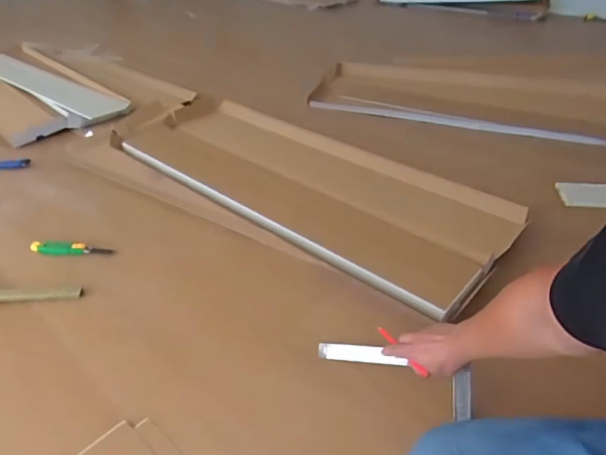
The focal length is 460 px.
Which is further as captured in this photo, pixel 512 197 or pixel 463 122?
pixel 463 122

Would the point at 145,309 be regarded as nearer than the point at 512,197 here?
Yes

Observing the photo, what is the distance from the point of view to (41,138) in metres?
1.748

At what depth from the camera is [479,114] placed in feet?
6.811

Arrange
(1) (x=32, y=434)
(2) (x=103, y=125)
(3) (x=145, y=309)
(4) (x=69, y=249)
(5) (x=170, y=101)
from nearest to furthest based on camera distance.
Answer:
(1) (x=32, y=434) < (3) (x=145, y=309) < (4) (x=69, y=249) < (2) (x=103, y=125) < (5) (x=170, y=101)

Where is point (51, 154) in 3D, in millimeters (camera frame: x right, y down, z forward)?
(-892, -258, 1627)

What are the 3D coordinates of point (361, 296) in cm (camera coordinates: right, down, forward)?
(13.0, 15.4, 102.1)

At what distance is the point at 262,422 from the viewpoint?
0.811m

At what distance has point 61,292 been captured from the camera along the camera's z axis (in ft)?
3.426

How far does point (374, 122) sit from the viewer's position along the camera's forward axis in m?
1.912

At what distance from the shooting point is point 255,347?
3.059 feet

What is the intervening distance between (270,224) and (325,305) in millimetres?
315

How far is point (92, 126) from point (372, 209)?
1.184 m

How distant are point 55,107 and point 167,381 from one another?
1685 millimetres

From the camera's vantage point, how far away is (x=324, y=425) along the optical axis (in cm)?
80.5

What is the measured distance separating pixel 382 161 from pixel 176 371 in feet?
3.069

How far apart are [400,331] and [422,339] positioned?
161 mm

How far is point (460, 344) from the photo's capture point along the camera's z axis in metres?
0.694

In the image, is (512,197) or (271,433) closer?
(271,433)

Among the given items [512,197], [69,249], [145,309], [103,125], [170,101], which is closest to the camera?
[145,309]

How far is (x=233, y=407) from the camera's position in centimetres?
83.3

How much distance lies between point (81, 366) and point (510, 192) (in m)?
1.251

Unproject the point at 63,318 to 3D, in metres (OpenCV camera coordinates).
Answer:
(-0.506, 0.193, 0.969)
